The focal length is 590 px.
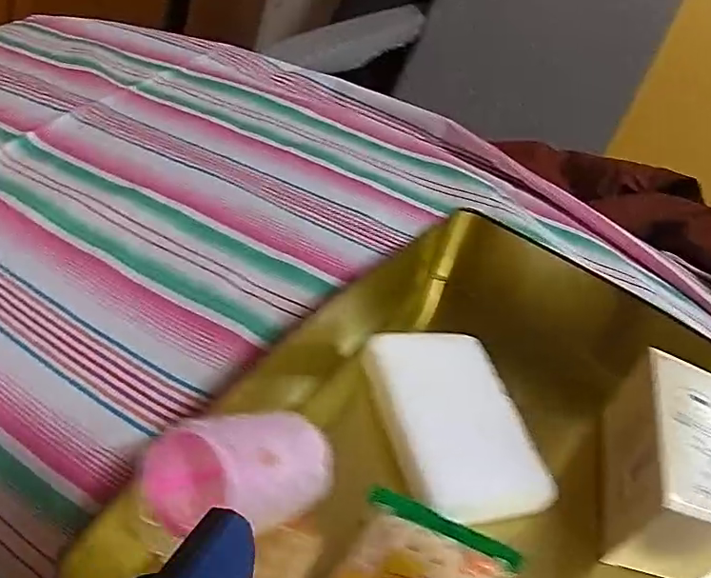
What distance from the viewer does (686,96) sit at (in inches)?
31.33

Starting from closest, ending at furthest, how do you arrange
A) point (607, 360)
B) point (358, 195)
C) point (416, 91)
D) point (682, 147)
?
point (607, 360)
point (358, 195)
point (682, 147)
point (416, 91)

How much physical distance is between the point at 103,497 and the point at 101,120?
0.321 metres

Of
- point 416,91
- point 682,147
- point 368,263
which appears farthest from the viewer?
point 416,91

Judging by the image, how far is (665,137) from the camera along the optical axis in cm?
83.1

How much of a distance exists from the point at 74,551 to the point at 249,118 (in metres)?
0.389

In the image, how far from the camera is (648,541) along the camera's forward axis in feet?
0.642

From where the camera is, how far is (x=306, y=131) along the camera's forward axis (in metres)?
0.465

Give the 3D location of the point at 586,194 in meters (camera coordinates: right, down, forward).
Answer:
(0.264, -0.114, 0.637)

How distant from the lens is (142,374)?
0.255 metres

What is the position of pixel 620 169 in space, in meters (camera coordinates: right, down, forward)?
(0.295, -0.142, 0.609)

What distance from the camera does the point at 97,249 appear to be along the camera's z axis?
31.2 cm

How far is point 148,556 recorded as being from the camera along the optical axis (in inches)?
6.96

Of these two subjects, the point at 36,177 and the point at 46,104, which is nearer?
the point at 36,177

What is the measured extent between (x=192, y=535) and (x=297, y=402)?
142mm

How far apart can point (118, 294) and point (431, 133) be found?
0.309 meters

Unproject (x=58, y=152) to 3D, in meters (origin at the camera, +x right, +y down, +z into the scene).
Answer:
(-0.220, -0.099, 0.378)

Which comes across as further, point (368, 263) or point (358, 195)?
point (358, 195)

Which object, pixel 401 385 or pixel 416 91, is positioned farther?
pixel 416 91

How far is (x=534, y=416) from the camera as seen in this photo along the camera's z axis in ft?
0.902

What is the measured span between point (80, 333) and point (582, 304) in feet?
0.863

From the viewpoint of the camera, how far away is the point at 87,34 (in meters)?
0.561

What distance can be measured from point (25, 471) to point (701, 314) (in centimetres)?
44.8
